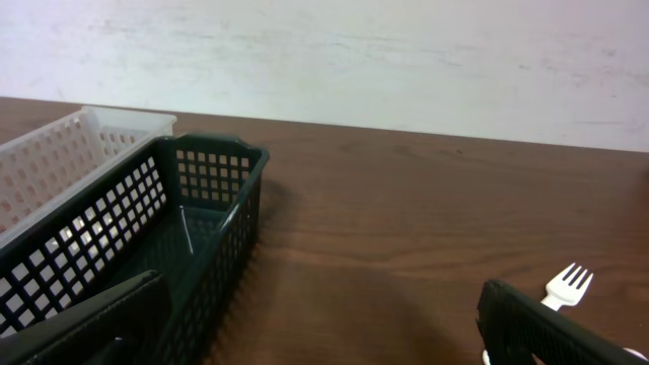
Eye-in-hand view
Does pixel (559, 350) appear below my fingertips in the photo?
yes
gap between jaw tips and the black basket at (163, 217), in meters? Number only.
0.323
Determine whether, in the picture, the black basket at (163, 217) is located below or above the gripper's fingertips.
above
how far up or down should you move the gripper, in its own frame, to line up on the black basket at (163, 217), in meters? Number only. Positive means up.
-0.118
